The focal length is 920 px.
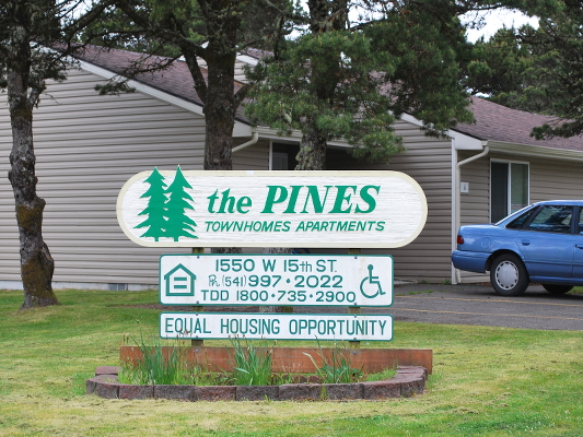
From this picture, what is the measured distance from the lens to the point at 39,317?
13.9 m

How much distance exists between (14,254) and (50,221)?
1.45 m

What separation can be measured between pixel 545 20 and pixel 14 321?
10.8 m

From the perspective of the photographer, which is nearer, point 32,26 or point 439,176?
point 32,26

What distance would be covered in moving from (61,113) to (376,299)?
14137 mm

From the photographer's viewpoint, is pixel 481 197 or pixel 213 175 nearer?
pixel 213 175

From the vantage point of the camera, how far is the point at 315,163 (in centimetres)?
1442

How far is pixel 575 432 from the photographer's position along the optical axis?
6.10 metres

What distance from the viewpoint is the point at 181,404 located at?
7.11m

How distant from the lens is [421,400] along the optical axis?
7213 mm

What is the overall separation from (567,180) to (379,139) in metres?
12.2

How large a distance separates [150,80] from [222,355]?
12890mm

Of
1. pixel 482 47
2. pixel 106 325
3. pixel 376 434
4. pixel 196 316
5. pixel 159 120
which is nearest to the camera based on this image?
pixel 376 434

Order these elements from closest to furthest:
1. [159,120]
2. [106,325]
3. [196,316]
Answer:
[196,316] → [106,325] → [159,120]

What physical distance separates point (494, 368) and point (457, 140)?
40.0ft

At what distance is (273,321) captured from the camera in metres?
8.08

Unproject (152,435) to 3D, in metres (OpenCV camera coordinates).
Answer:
(-0.91, 1.43, 6.02)

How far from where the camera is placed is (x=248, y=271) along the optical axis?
26.8ft

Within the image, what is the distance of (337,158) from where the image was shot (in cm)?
2234

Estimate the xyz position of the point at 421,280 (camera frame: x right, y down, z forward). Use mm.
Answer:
(2971, 1411, 21047)

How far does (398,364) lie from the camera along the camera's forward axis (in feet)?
27.0

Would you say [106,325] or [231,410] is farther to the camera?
[106,325]

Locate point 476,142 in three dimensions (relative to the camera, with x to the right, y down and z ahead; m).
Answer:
(3.99, -1.64, 19.93)
